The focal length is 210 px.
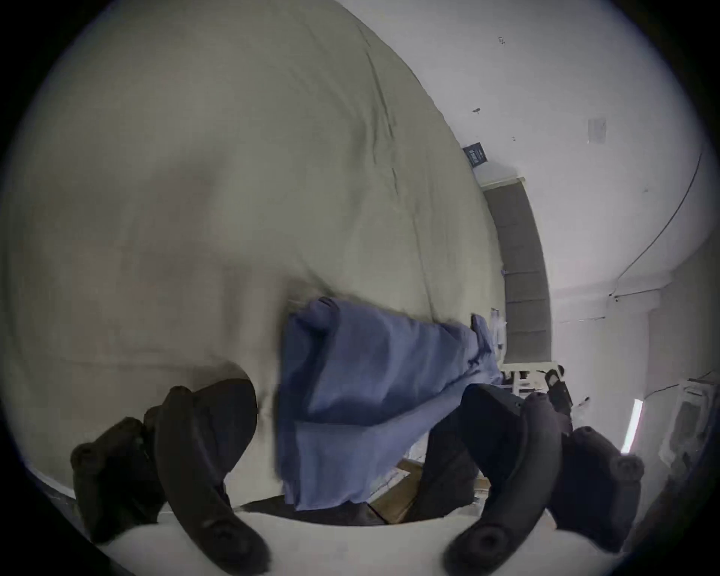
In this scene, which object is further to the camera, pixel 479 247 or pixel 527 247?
pixel 527 247

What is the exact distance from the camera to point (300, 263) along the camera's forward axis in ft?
0.451

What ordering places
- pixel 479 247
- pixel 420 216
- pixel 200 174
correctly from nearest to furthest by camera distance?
pixel 200 174, pixel 420 216, pixel 479 247

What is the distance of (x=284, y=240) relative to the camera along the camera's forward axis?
0.129 metres

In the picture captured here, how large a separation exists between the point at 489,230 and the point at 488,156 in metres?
0.534

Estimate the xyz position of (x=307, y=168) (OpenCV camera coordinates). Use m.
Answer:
(-0.041, -0.092, 0.143)

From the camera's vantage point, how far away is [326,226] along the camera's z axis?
155 mm

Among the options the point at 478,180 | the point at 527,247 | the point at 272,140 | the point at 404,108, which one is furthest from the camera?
the point at 478,180

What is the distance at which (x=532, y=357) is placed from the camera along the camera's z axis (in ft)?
2.688

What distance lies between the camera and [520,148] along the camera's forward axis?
2.770 feet

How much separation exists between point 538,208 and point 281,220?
2043 mm

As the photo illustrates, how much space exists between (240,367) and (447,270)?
340 millimetres

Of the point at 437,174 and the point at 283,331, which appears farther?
the point at 437,174

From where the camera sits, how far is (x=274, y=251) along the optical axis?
0.123 m

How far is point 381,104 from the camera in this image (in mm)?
250

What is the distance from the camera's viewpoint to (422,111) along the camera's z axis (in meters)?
0.443

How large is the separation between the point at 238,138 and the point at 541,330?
1275 mm

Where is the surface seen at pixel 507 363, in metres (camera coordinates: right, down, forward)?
(0.760, 0.383, 0.887)

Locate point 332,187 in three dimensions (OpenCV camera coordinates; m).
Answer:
(-0.023, -0.084, 0.161)

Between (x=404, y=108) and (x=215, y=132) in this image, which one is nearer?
(x=215, y=132)

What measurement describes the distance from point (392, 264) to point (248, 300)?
0.149 m

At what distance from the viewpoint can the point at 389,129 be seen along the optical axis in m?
0.250

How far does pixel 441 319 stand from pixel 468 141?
3.894ft
